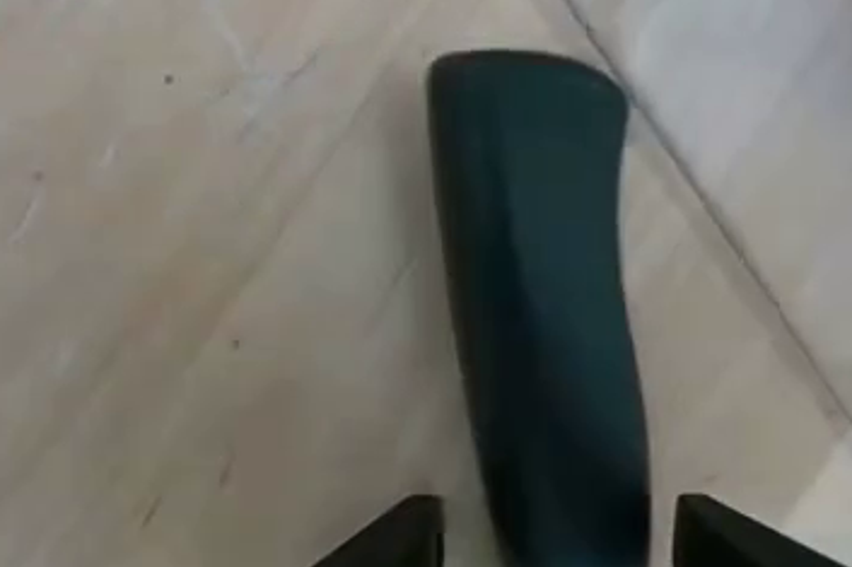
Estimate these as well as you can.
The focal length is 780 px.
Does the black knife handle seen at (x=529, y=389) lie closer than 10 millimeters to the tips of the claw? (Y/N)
N

